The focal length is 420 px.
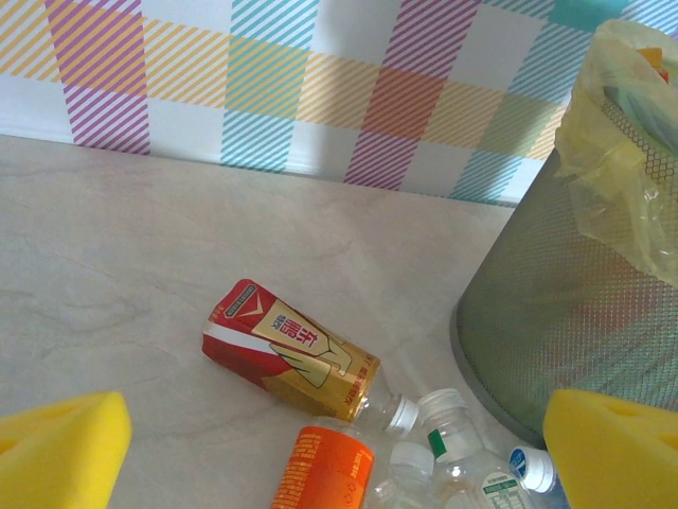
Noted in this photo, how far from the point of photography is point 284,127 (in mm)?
532

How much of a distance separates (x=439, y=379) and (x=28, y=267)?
0.402m

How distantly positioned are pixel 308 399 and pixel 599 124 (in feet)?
0.891

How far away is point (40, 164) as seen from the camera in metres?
0.469

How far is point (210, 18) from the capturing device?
429mm

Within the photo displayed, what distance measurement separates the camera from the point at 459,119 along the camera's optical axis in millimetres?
557

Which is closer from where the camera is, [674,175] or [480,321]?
[674,175]

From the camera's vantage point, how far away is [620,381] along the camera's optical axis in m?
0.294

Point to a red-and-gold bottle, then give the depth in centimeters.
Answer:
[291,355], 31.7 centimeters

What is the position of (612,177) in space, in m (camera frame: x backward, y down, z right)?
(-0.238, -0.045, 0.162)

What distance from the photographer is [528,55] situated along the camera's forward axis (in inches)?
19.88

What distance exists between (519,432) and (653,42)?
0.350m

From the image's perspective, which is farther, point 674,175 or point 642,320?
point 642,320

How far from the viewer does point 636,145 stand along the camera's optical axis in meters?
0.228

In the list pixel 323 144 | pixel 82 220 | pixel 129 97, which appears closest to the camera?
pixel 82 220

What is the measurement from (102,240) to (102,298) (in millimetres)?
74

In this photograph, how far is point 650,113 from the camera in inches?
8.75

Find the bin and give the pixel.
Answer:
[571,318]

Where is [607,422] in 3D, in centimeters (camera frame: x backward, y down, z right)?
(-7.4, 3.0, 4.9)
